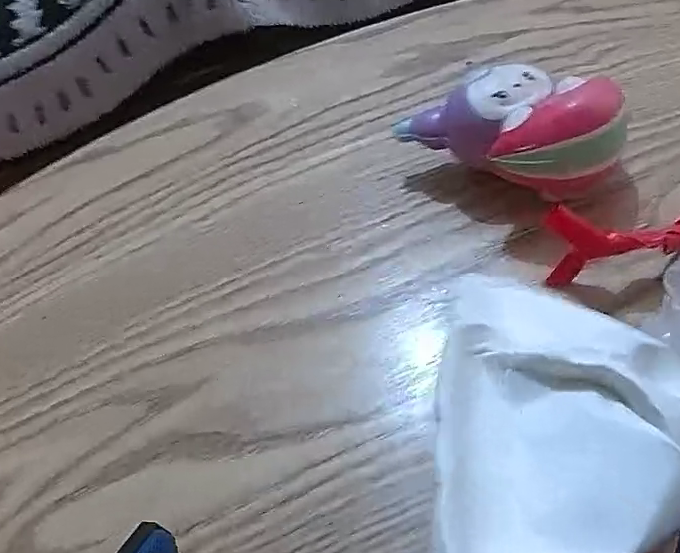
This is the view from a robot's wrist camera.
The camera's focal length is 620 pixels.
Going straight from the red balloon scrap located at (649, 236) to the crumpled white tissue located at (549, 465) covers 10.9 cm.
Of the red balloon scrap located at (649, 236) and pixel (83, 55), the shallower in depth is the red balloon scrap located at (649, 236).
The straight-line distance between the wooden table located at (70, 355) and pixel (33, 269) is 6.8 cm.
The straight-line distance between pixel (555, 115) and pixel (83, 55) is 59.8 cm.
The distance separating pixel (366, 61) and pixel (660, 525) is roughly 26.9 cm.
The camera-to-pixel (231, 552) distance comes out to 16.0 cm.
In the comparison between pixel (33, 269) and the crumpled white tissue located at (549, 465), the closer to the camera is the crumpled white tissue located at (549, 465).
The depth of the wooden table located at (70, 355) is 22.4 cm.
